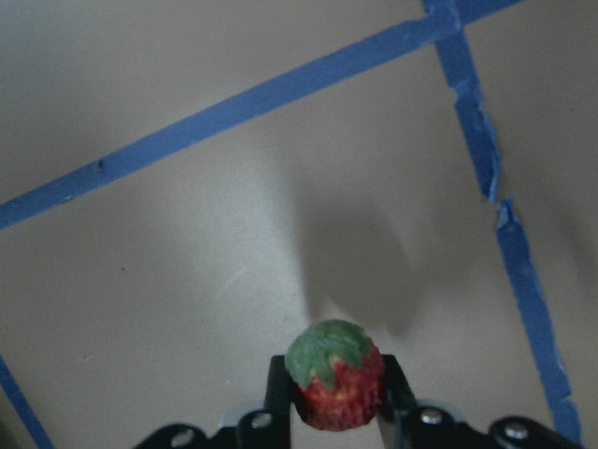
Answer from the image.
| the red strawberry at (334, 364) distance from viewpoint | 12.5 centimetres |
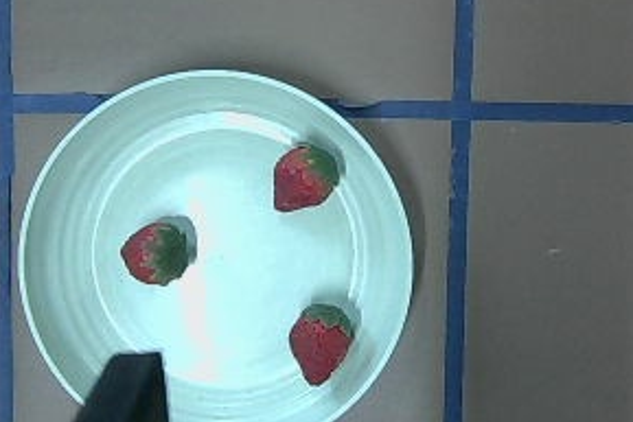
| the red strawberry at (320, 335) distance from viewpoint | 50.9 centimetres |
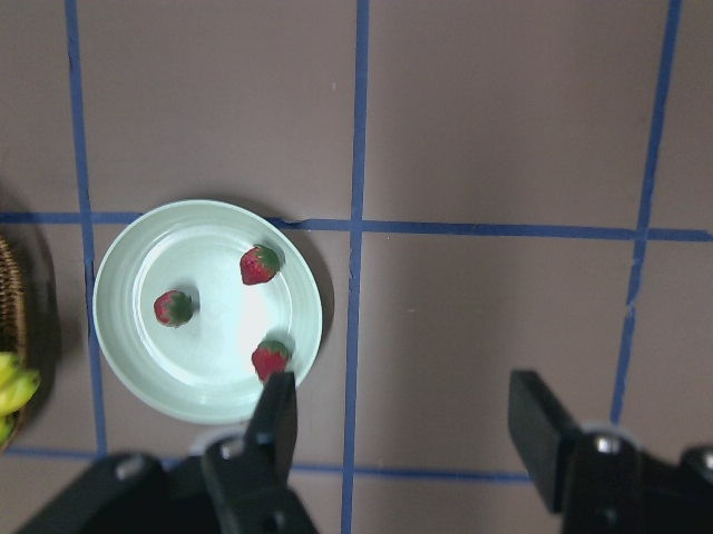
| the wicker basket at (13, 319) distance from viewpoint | 45.1 centimetres |
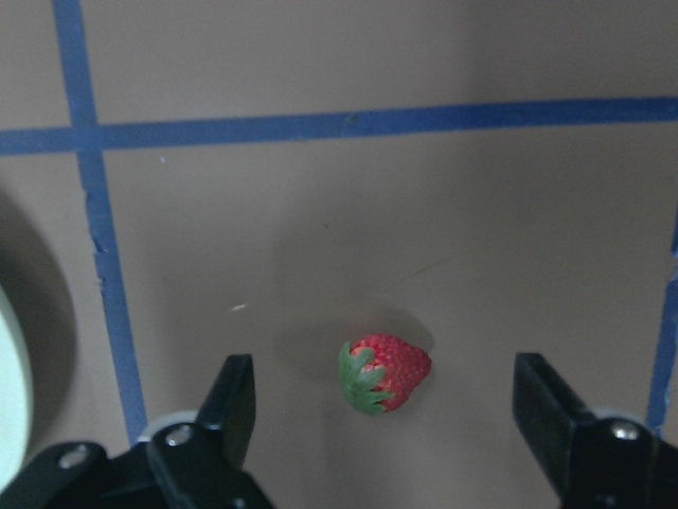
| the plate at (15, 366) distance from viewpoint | 18.7 centimetres |
